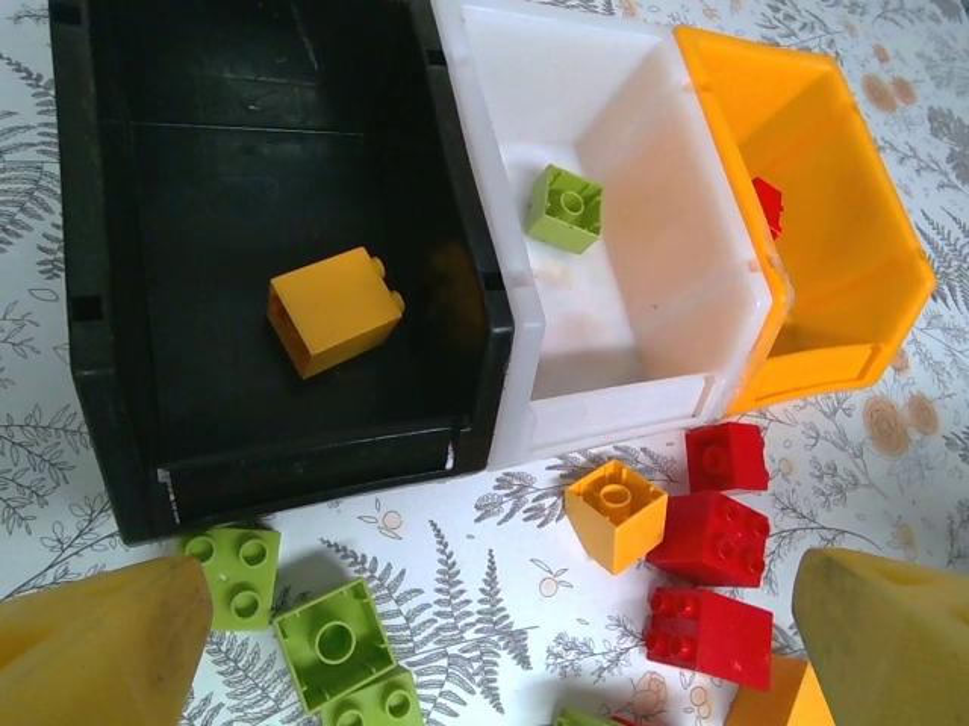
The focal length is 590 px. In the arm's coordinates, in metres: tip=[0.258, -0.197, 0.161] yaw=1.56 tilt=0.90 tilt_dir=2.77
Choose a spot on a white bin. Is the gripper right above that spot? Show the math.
White bin: at (638, 328)
Spot straight below the gripper: (351, 585)
Gap right in the image ≈ 0.139 m
Gap up in the image ≈ 0.123 m
Image right, in the arm's axes = (cos(yaw), sin(yaw)) = (cos(1.56), sin(1.56)) = (0.011, 1.000)
Image up, in the arm's axes = (-sin(yaw), cos(yaw)) = (-1.000, 0.011)
Move = gap right × image right + gap up × image up = 0.139 × (0.011, 1.000) + 0.123 × (-1.000, 0.011) = (-0.121, 0.140) m
Goal = tip + move = (0.258, -0.197) + (-0.121, 0.140) = (0.137, -0.057) m
Length of the move = √((-0.121)² + 0.140²) = 0.185 m
Lined up (within 0.02 m)? 0.185 ≥ 0.02, so no
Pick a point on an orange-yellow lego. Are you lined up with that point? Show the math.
Orange-yellow lego: at (613, 507)
Spot straight below the gripper: (351, 585)
Gap right in the image ≈ 0.109 m
Gap up in the image ≈ 0.031 m
Image right, in the arm's axes = (cos(yaw), sin(yaw)) = (cos(1.56), sin(1.56)) = (0.011, 1.000)
Image up, in the arm's axes = (-sin(yaw), cos(yaw)) = (-1.000, 0.011)
Move = gap right × image right + gap up × image up = 0.109 × (0.011, 1.000) + 0.031 × (-1.000, 0.011) = (-0.030, 0.109) m
Goal = tip + move = (0.258, -0.197) + (-0.030, 0.109) = (0.228, -0.088) m
Length of the move = √((-0.030)² + 0.109²) = 0.113 m
Lined up (within 0.02 m)? 0.113 ≥ 0.02, so no
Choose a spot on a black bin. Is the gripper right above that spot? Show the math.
Black bin: at (250, 139)
Spot straight below the gripper: (351, 585)
Gap right in the image ≈ -0.055 m
Gap up in the image ≈ 0.183 m
Image right, in the arm's axes = (cos(yaw), sin(yaw)) = (cos(1.56), sin(1.56)) = (0.011, 1.000)
Image up, in the arm's axes = (-sin(yaw), cos(yaw)) = (-1.000, 0.011)
Move = gap right × image right + gap up × image up = -0.055 × (0.011, 1.000) + 0.183 × (-1.000, 0.011) = (-0.184, -0.053) m
Goal = tip + move = (0.258, -0.197) + (-0.184, -0.053) = (0.074, -0.250) m
Length of the move = √((-0.184)² + (-0.053)²) = 0.191 m
Lined up (within 0.02 m)? 0.191 ≥ 0.02, so no
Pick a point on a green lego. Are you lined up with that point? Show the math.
Green lego: at (567, 200)
Spot straight below the gripper: (351, 585)
Gap right in the image ≈ 0.094 m
Gap up in the image ≈ 0.182 m
Image right, in the arm's axes = (cos(yaw), sin(yaw)) = (cos(1.56), sin(1.56)) = (0.011, 1.000)
Image up, in the arm's axes = (-sin(yaw), cos(yaw)) = (-1.000, 0.011)
Move = gap right × image right + gap up × image up = 0.094 × (0.011, 1.000) + 0.182 × (-1.000, 0.011) = (-0.181, 0.096) m
Goal = tip + move = (0.258, -0.197) + (-0.181, 0.096) = (0.077, -0.101) m
Length of the move = √((-0.181)² + 0.096²) = 0.205 m
Lined up (within 0.02 m)? 0.205 ≥ 0.02, so no
